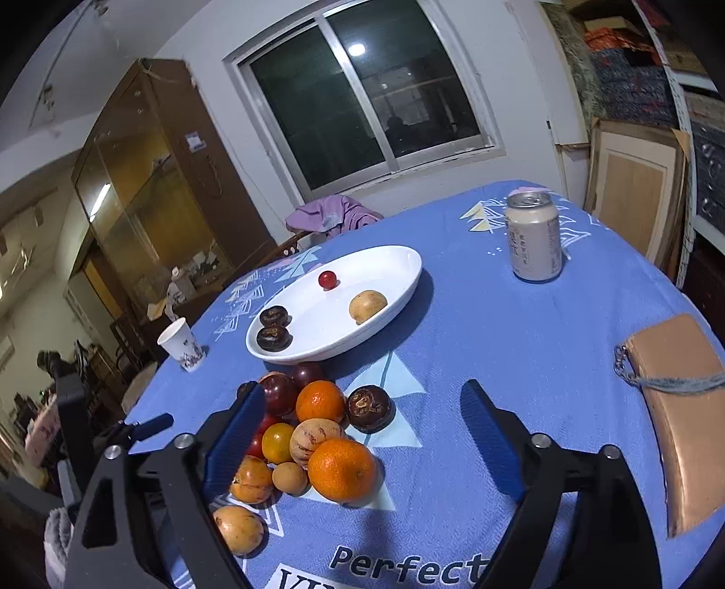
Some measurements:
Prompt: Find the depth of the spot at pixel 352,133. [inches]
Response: The spot at pixel 352,133 sits about 51.6 in away.

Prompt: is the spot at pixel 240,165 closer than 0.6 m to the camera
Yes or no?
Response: No

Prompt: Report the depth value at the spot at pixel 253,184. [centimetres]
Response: It's about 141.0 cm away.

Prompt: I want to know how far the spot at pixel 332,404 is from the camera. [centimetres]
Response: The camera is 22.0 cm from the spot at pixel 332,404.

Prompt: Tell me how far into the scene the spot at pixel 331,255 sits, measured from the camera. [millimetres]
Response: 580 mm from the camera.

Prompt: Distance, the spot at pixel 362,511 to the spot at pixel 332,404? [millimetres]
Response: I get 92 mm.

